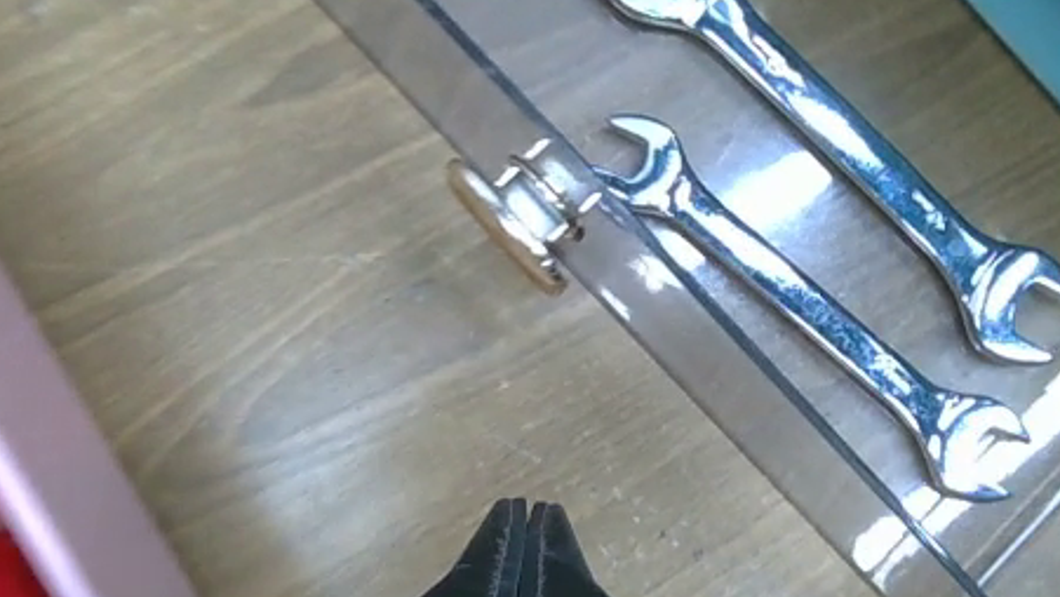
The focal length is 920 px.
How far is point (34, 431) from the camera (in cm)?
17.7
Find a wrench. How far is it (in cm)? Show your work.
Location: (953, 426)
Opposite edges: (640, 172), (982, 455)
Span in pixels = sqrt((982 - 640)^2 + (455 - 172)^2) = 444 px
Actual span: about 12.8 cm
Distance = focal length * actual span / span in pixels = 920 * 12.8 / 444 = 26.5 cm
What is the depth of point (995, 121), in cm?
27.2
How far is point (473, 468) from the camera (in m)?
0.247
